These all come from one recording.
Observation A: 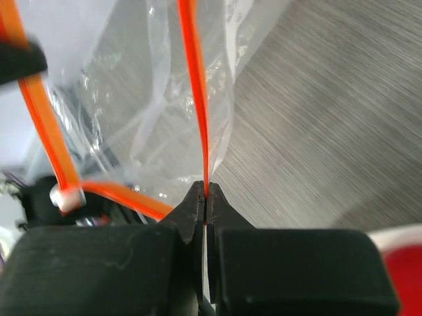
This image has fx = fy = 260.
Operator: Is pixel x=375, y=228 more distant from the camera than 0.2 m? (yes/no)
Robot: yes
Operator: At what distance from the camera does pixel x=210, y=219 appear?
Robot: 0.091 m from the camera.
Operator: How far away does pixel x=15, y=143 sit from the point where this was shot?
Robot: Roughly 0.644 m from the viewpoint.
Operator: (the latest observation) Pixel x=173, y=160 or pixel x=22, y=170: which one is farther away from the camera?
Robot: I'd go with pixel x=22, y=170.
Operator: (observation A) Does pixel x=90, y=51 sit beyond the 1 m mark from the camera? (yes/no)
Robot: no
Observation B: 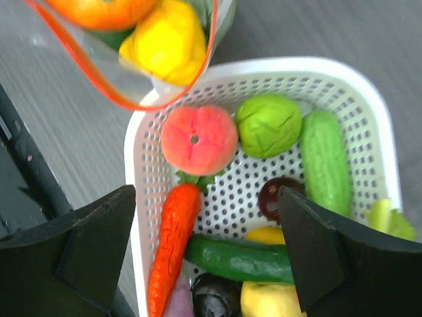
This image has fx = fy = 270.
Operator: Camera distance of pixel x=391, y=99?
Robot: Approximately 0.302 m.
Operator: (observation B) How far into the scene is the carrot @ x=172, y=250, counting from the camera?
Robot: It's 0.267 m away.
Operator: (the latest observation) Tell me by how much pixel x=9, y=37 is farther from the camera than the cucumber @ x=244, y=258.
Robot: Estimated 0.116 m.
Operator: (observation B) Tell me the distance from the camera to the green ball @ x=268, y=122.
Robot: That's 0.253 m.
